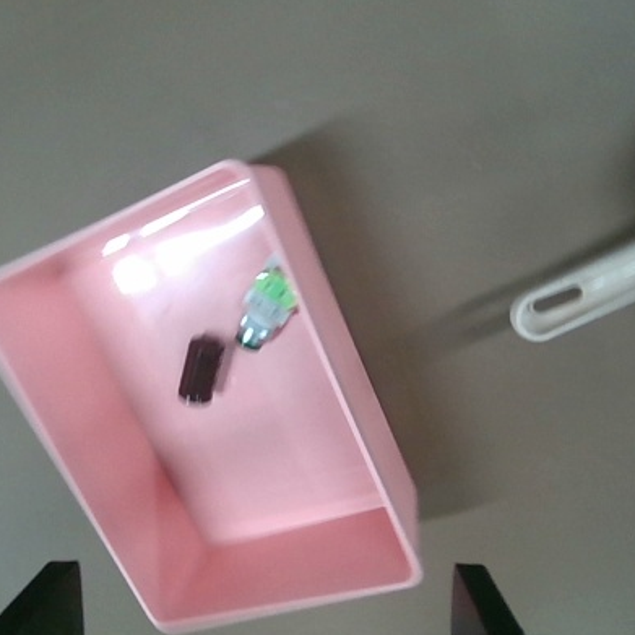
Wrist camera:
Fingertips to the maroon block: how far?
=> 36.8 cm
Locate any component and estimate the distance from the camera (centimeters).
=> (262, 306), 47.7 cm
